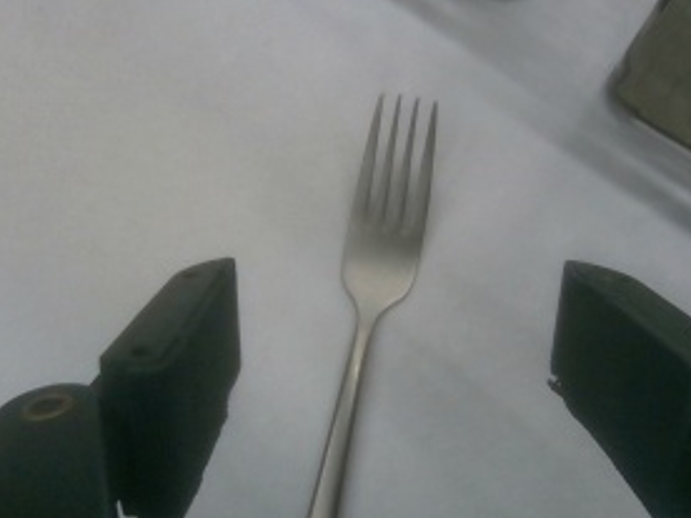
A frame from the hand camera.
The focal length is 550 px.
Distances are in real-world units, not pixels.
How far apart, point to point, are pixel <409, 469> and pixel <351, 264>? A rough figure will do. approx. 64 millimetres
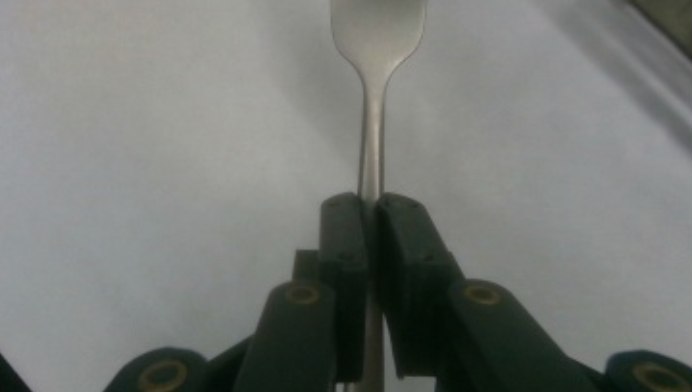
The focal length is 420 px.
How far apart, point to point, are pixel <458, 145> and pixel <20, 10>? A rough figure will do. approx. 164 millimetres
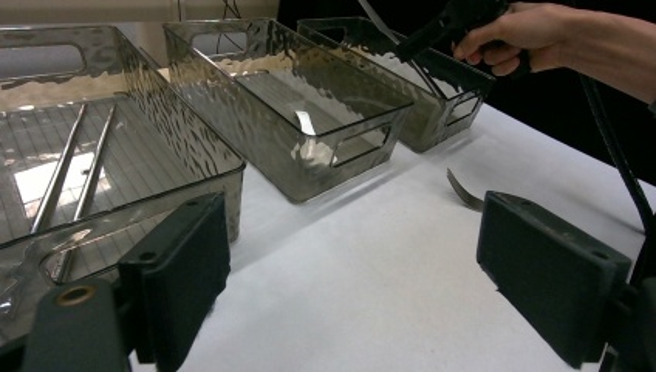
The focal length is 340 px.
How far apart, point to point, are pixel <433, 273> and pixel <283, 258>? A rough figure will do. approx. 127 millimetres
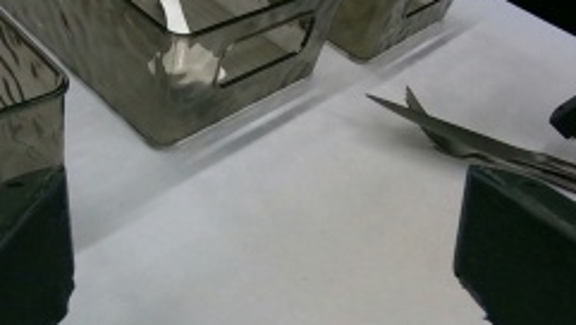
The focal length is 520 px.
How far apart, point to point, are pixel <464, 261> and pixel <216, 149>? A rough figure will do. approx. 215 millimetres
